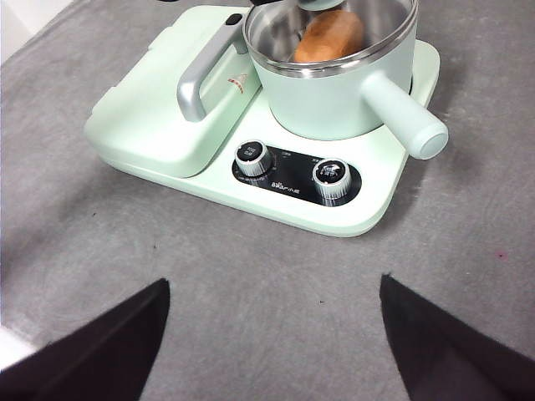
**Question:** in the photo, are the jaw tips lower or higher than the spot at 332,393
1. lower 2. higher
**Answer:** 2. higher

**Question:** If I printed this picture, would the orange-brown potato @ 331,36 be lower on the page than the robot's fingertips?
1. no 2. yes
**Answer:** 1. no

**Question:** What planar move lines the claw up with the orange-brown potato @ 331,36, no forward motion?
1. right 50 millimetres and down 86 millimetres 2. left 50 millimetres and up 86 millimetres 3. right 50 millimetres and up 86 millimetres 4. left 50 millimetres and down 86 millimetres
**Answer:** 3. right 50 millimetres and up 86 millimetres

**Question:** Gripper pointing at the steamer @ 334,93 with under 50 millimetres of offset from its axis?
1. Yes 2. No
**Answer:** 2. No

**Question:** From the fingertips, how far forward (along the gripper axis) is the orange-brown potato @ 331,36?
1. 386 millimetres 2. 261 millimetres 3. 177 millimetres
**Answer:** 2. 261 millimetres

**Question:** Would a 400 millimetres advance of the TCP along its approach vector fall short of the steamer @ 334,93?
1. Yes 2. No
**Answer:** 2. No

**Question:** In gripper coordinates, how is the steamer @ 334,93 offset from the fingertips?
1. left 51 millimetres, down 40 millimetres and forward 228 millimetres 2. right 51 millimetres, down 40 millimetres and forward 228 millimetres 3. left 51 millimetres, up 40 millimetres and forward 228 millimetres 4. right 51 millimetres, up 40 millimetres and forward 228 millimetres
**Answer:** 4. right 51 millimetres, up 40 millimetres and forward 228 millimetres

